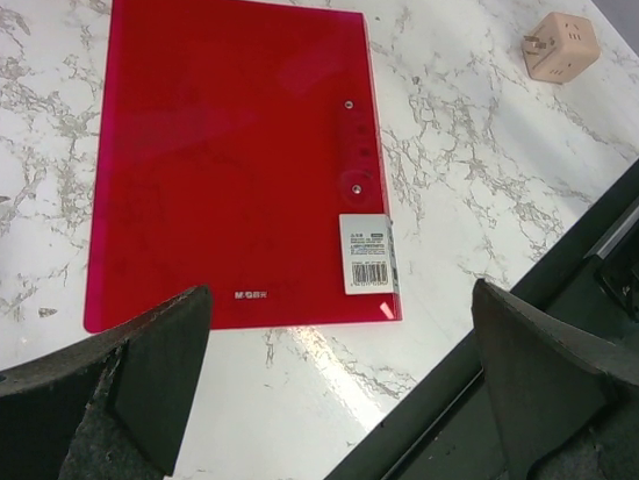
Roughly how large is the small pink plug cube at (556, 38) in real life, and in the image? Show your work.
Actual size ~ 8.1 cm
Edges: (548, 14), (570, 79)
Size in the image = sqrt((570 - 548)**2 + (79 - 14)**2) = 69 px
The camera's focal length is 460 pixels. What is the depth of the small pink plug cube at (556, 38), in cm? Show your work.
Depth = focal length * actual size / size in the image = 460 * 8.1 / 69 = 54.0 cm
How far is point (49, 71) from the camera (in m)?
0.363
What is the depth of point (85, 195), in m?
0.343
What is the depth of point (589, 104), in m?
0.567
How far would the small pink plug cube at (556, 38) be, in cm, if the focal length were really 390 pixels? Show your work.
Depth = focal length * actual size / size in the image = 390 * 8.1 / 69 = 45.8 cm
